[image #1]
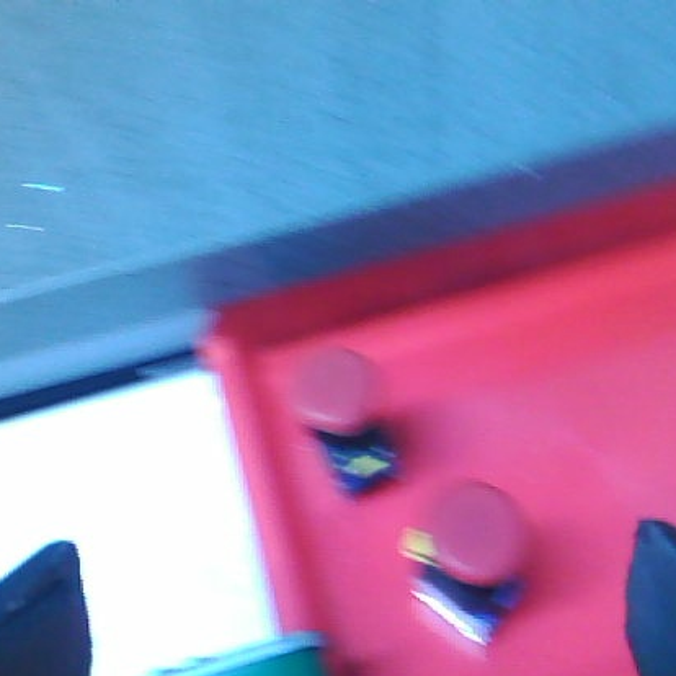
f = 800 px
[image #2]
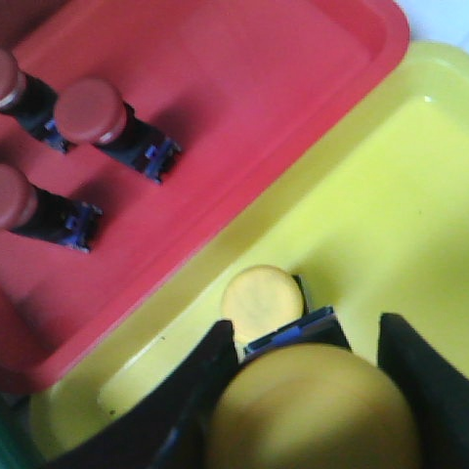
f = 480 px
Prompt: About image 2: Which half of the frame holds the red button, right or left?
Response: left

